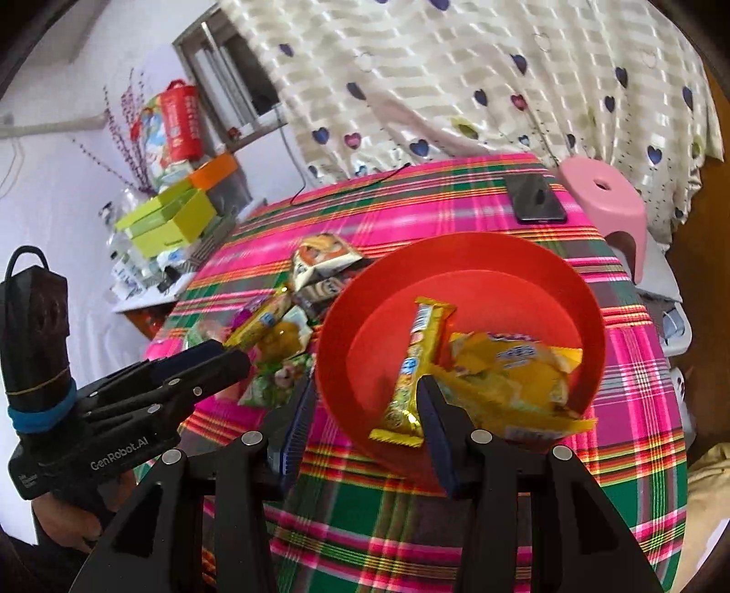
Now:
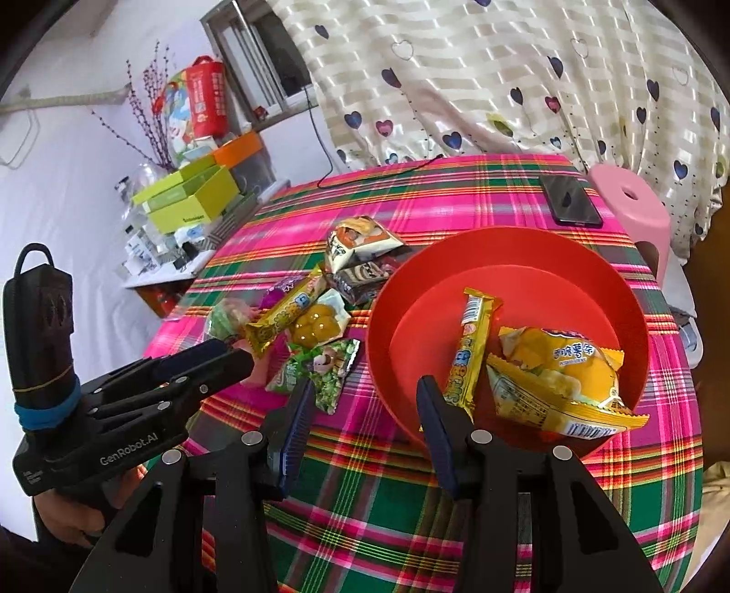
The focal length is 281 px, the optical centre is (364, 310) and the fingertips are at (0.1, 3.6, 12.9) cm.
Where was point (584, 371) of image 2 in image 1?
[525, 375]
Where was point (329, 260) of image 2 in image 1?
[293, 278]
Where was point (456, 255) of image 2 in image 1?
[410, 265]
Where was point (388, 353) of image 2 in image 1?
[344, 365]
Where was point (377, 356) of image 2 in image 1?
[327, 370]
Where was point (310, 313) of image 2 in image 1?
[277, 330]
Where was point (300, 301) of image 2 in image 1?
[265, 320]
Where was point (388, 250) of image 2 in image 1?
[349, 265]
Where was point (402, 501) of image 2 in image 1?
[360, 504]
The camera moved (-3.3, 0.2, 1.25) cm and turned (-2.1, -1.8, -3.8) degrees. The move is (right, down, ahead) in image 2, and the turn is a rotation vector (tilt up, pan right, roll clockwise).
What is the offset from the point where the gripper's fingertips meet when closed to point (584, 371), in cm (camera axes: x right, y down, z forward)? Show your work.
Same point in image 1: (525, 375)
Lens distortion: too large to triangulate
Depth by eye ≈ 11.7 cm
Right of the camera ≈ 12.1 cm
Down from the camera ≈ 3.4 cm
From the fingertips = (right, down, depth) − fingertips = (12.1, 3.4, 11.7) − (0.1, 3.6, 12.9) = (12.0, -0.2, -1.2) cm
Would closing now pinch that exact spot? no
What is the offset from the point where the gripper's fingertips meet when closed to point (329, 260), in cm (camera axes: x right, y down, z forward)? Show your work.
Same point in image 1: (293, 278)
Lens distortion: too large to triangulate
Depth by eye ≈ 32.3 cm
Right of the camera = (x − centre x) × depth ÷ focal length = (329 − 364) × 32.3 ÷ 281 = -4.0 cm
Down from the camera = (y − centre y) × depth ÷ focal length = (260 − 310) × 32.3 ÷ 281 = -5.7 cm
From the fingertips = (right, down, depth) − fingertips = (-4.0, -5.7, 32.3) − (0.1, 3.6, 12.9) = (-4.1, -9.3, 19.4) cm
Would closing now pinch that exact spot? no
